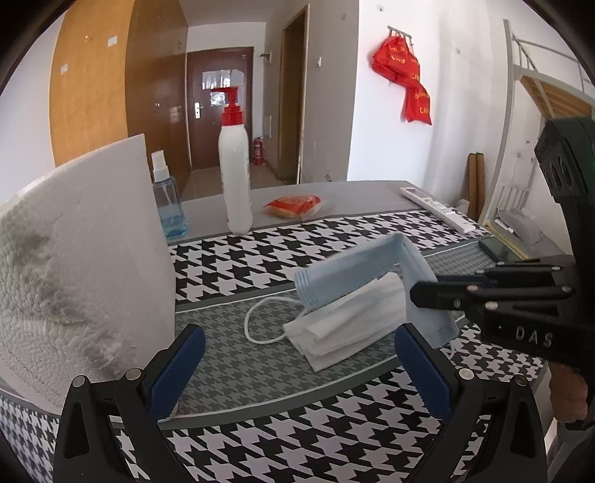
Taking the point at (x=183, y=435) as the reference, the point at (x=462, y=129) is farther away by 1234 millimeters.
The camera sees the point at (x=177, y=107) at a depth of 2022 millimeters.
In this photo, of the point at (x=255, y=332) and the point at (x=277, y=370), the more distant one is the point at (x=255, y=332).
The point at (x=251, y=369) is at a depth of 158 millimeters.
